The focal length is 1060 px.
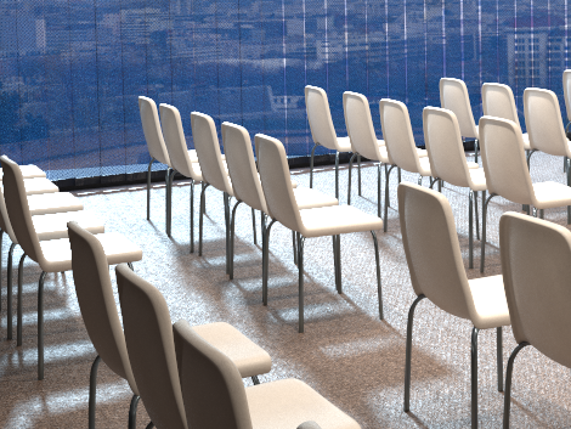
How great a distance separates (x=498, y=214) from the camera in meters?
7.45

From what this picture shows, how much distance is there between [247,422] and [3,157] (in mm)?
2960

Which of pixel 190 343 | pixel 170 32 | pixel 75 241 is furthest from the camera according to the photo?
pixel 170 32

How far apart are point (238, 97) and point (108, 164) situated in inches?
48.9

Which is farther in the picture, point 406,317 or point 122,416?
point 406,317

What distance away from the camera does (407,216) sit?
377cm

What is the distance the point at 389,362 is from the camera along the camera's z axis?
464 cm

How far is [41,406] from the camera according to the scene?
14.4ft

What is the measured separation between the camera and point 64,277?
6289mm

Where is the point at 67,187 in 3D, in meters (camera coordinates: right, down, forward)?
(-1.78, -0.24, 9.05)

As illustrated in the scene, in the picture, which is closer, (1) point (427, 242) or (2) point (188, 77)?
(1) point (427, 242)

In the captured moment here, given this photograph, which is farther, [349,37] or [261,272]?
[349,37]

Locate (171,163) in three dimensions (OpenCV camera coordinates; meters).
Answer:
(-0.74, -0.34, 7.09)

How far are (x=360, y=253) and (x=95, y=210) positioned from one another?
2.50 m

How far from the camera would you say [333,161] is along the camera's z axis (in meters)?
9.89

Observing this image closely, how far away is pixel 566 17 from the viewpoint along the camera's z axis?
10.6 m

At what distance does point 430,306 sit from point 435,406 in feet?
4.21

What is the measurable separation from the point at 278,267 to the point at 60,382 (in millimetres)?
1907

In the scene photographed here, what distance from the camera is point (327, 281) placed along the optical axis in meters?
5.95

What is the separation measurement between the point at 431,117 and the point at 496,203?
1.89m

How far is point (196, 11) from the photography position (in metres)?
9.04

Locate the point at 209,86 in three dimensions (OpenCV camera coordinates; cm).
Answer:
(-66, -110, 923)

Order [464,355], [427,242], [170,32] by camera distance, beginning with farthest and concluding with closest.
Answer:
[170,32]
[464,355]
[427,242]
